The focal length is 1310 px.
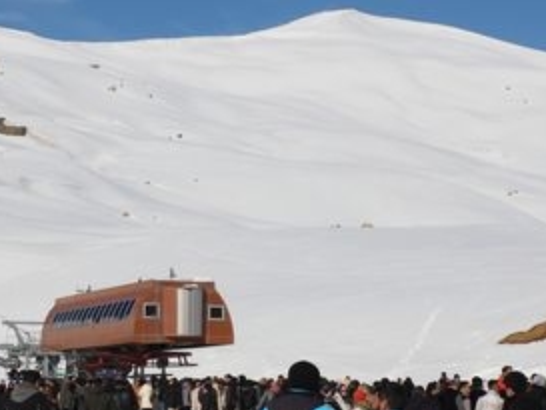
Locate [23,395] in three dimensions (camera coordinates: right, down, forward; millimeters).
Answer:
(-2498, 1901, 12934)

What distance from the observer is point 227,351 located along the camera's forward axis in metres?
49.9

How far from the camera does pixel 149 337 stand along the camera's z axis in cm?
3814

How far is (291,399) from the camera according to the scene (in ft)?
25.5

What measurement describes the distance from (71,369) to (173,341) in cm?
706

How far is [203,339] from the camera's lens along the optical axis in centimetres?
3915

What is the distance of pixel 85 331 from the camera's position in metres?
43.0

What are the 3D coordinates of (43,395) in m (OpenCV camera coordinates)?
(-2.31, 1.91, 12.99)

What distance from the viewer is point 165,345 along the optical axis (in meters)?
38.9

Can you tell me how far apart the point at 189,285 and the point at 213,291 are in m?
1.47

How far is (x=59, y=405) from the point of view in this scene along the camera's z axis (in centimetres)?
2920

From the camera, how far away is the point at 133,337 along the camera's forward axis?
38.2 metres

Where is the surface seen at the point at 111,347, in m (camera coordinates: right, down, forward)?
(-5.04, 4.42, 40.47)

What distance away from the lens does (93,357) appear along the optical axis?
135ft
